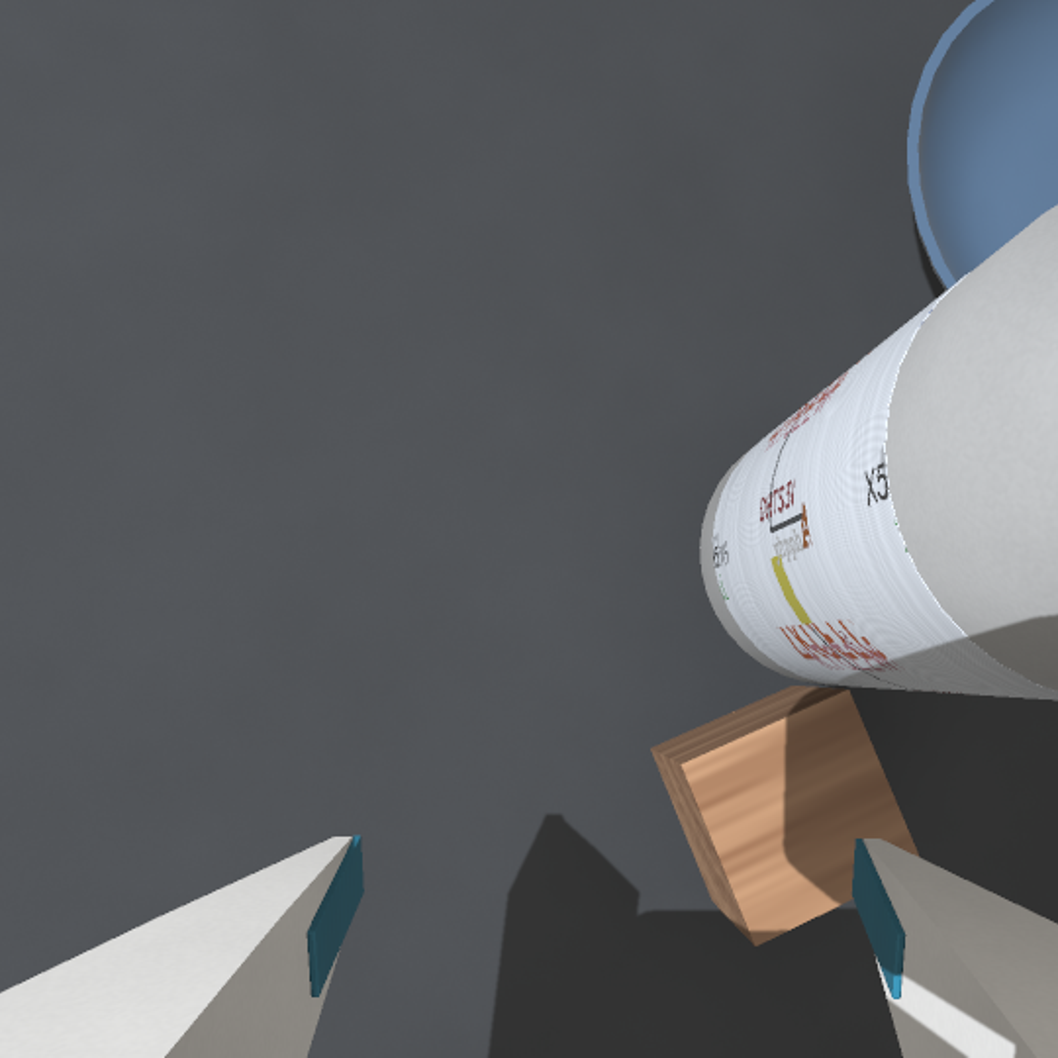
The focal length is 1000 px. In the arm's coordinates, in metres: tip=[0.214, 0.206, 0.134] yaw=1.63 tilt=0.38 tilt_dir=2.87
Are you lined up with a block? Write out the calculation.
Block: pixel (780, 806)
Going straight down, the gripper lands at: (562, 788)
Offset right in the image ≈ 0.043 m
Offset up in the image ≈ 0.000 m
Image right, in the arm's axes = (cos(yaw), sin(yaw)) = (cos(1.63), sin(1.63)) = (-0.059, 0.998)
Image up, in the arm's axes = (-sin(yaw), cos(yaw)) = (-0.998, -0.059)
Move = offset right × image right + offset up × image up = 0.043 × (-0.059, 0.998) + 0.000 × (-0.998, -0.059) = (-0.003, 0.043) m
Target = tip + move = (0.214, 0.206) + (-0.003, 0.043) = (0.211, 0.249) m
Length of the move = √((-0.003)² + 0.043²) = 0.043 m
Lined up (within 0.02 m)? 0.043 ≥ 0.02, so no
